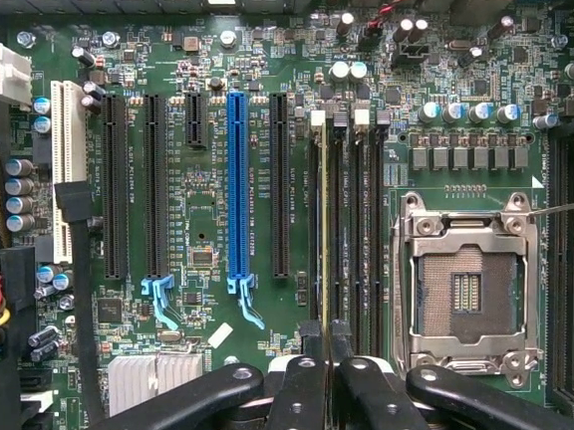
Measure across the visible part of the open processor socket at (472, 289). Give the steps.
True size: about 7.5 cm
Endpoints: (393, 291), (537, 288)
Size in pixels = sqrt((537 - 393)^2 + (291 - 288)^2) = 144 px
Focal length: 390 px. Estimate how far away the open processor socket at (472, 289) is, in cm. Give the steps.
Depth = focal length * true size / size in pixels = 390 * 7.5 / 144 = 20.3 cm
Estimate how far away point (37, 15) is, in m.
0.193
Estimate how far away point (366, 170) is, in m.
0.199
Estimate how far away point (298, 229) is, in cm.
20.0
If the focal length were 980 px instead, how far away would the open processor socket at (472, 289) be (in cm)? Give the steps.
Depth = focal length * true size / size in pixels = 980 * 7.5 / 144 = 51.0 cm
